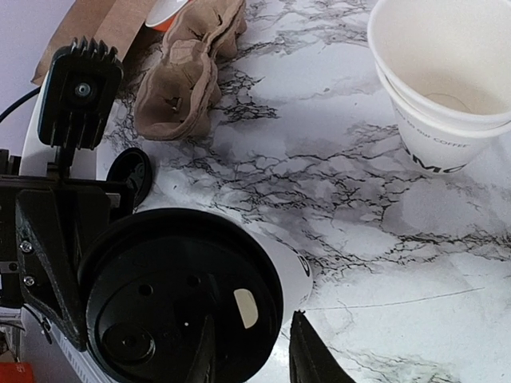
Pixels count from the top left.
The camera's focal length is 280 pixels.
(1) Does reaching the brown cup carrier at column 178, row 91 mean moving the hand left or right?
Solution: Left
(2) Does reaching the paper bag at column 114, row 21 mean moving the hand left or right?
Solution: Left
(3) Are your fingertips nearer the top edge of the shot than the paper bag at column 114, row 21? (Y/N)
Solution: N
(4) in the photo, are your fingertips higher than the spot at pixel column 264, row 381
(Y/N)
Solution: Y
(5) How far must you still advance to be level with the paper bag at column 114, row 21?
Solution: Roughly 35.6 cm
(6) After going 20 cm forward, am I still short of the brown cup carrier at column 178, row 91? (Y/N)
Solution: Y
